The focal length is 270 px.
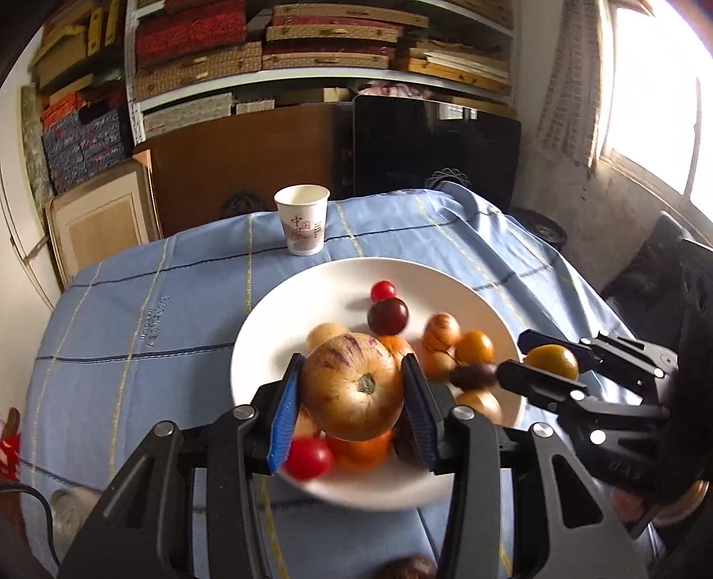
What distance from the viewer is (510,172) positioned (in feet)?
4.099

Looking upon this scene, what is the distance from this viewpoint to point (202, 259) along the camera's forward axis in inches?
14.55

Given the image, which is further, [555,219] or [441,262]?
[555,219]

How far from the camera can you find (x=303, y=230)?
13.74 inches

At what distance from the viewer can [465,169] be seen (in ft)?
3.896

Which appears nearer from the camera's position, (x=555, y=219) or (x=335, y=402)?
(x=335, y=402)

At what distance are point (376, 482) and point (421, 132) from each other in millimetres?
1239

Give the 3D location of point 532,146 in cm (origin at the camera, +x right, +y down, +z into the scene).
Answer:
(102.0, -83.7, 114.3)

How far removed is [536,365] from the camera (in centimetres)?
13.1

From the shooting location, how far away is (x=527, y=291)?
1.044 feet

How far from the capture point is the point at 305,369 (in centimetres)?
10.5

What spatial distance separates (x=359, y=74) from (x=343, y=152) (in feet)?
1.250

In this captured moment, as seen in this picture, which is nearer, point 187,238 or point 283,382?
point 283,382

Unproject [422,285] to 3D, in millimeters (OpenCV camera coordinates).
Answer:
(79, -10, 305)

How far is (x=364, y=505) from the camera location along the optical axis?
131mm

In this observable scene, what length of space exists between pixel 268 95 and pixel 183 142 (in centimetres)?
41.2

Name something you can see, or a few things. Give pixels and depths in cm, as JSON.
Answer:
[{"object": "tan striped fruit", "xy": [352, 388], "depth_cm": 10.1}, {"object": "white bowl", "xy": [285, 312], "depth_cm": 26.6}]

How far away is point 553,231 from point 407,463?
1.468 metres
